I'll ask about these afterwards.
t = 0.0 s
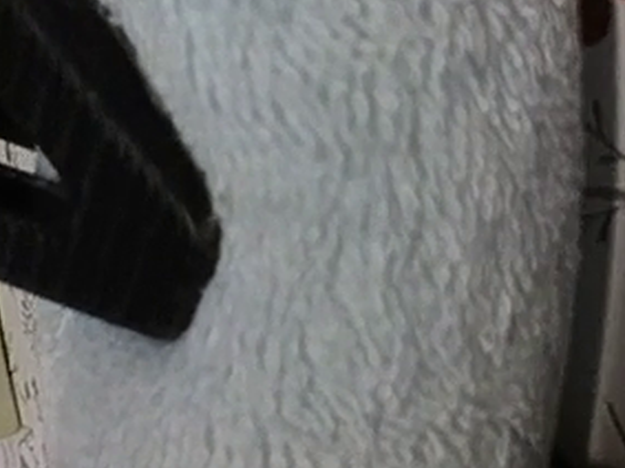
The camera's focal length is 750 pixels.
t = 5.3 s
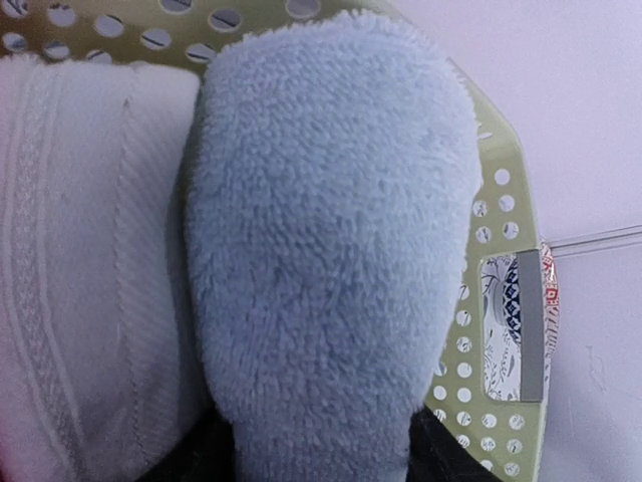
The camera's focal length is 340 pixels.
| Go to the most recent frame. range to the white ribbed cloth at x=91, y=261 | 0.049 m |
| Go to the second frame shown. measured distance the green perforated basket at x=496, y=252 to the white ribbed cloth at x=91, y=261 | 0.176 m |
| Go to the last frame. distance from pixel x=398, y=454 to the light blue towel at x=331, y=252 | 0.046 m |
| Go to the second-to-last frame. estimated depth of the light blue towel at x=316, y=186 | 0.060 m |
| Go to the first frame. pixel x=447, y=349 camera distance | 0.063 m |
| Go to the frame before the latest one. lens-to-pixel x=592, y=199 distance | 0.086 m |
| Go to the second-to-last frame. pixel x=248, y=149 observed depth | 0.061 m |
